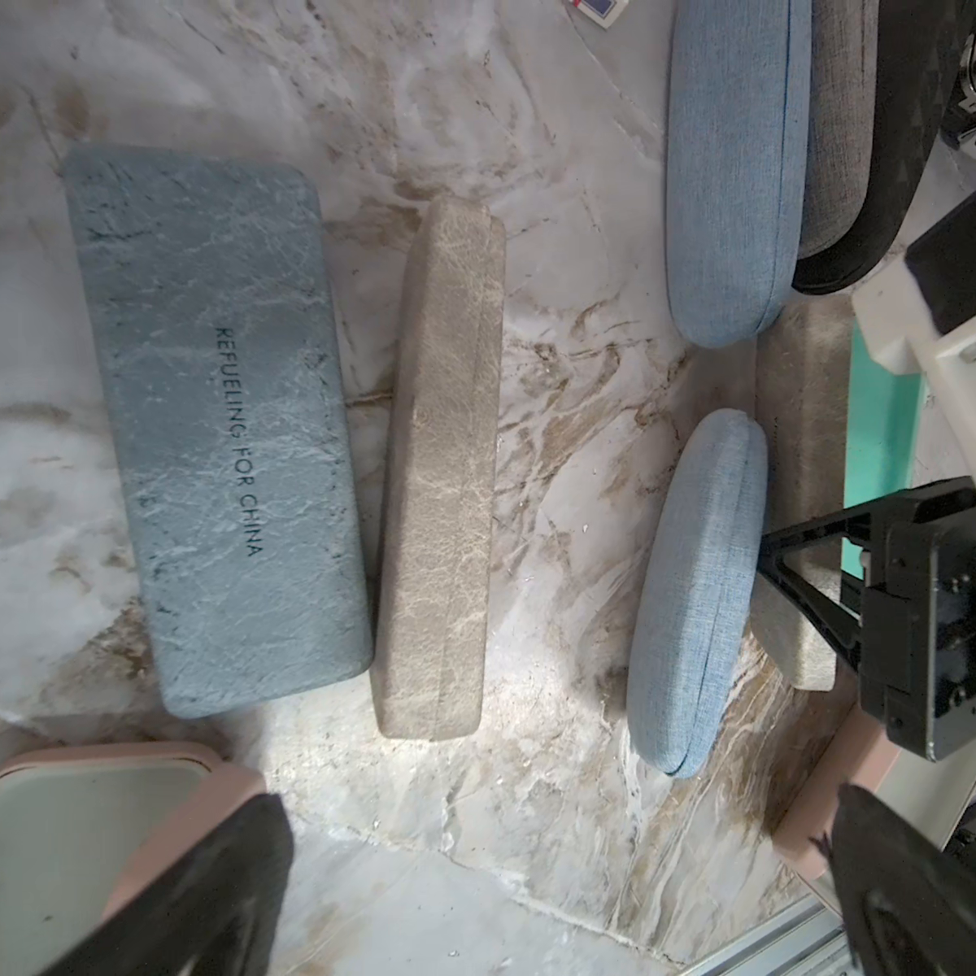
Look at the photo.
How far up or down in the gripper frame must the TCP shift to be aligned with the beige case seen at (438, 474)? 2.0 cm up
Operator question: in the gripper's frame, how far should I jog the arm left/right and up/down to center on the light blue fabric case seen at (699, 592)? 5.9 cm right; 4.6 cm down
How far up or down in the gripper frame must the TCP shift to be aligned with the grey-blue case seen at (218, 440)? 2.9 cm up
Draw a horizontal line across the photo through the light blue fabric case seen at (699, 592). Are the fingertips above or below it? below
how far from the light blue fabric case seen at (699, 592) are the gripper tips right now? 14.7 cm
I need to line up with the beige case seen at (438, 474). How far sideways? 3.7 cm left
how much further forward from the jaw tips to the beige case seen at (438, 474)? 9.1 cm
